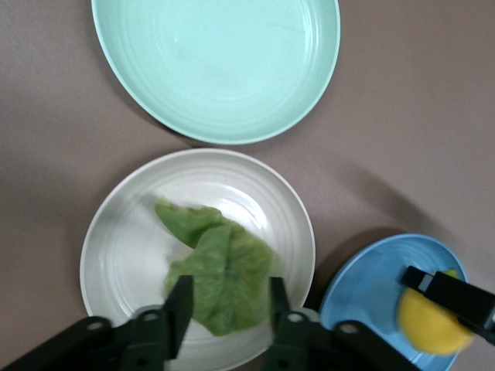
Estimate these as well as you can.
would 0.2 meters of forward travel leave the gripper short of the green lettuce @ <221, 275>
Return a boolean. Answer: False
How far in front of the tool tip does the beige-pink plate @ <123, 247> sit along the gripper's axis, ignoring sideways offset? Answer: Approximately 8.1 centimeters.
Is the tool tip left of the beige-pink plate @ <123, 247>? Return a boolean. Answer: False
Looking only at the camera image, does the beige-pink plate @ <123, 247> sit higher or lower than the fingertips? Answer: The beige-pink plate @ <123, 247> is higher in the camera image.
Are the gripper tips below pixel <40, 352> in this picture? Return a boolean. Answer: False.
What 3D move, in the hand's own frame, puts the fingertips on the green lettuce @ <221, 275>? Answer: You'd move 1.5 centimeters left, 2.2 centimeters down and 9.7 centimeters forward.
